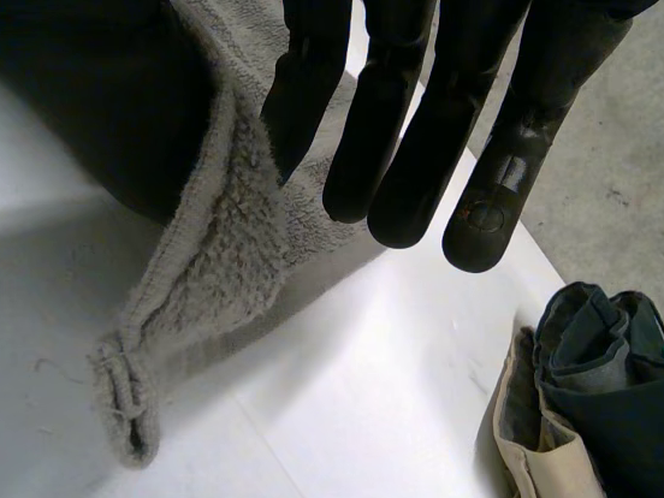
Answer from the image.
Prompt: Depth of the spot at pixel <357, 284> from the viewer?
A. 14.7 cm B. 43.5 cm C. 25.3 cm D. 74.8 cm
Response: C

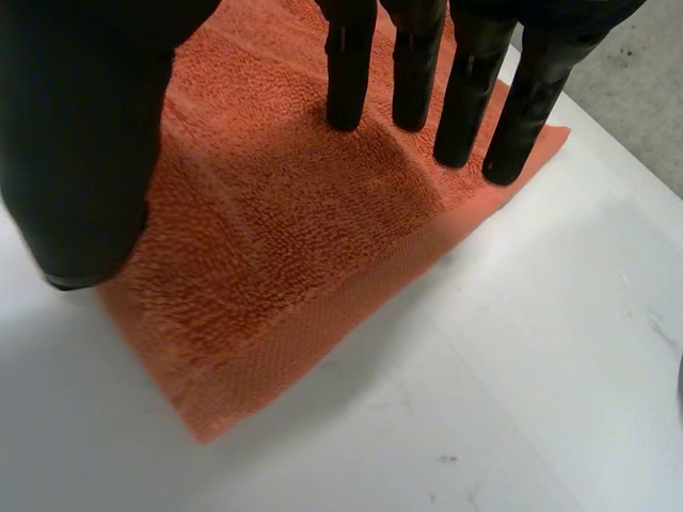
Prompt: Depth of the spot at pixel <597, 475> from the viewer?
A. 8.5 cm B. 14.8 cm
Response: B

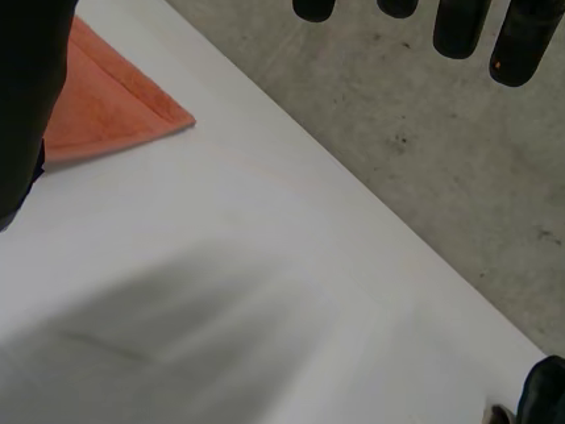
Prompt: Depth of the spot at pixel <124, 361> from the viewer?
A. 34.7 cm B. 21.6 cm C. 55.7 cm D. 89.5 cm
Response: B

